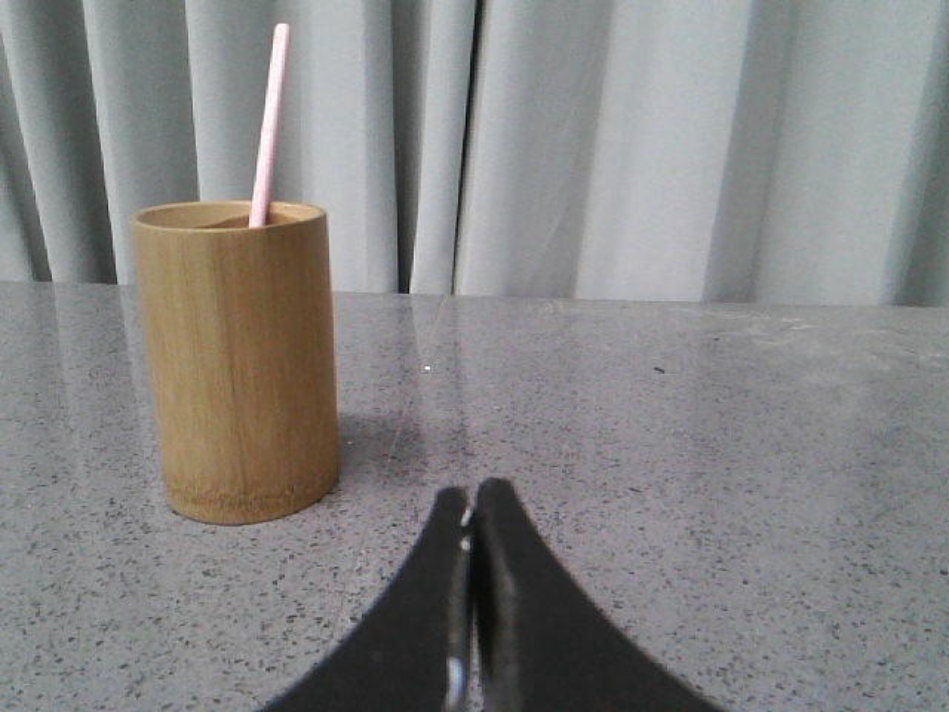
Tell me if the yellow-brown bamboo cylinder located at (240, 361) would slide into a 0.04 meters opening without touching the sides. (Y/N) N
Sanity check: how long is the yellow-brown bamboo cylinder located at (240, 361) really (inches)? 5.9 inches
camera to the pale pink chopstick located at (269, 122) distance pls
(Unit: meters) 0.355 meters
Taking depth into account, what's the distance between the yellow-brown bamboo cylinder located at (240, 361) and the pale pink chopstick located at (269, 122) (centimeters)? 13.0 centimeters
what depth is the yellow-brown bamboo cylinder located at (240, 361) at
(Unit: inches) 11.5 inches
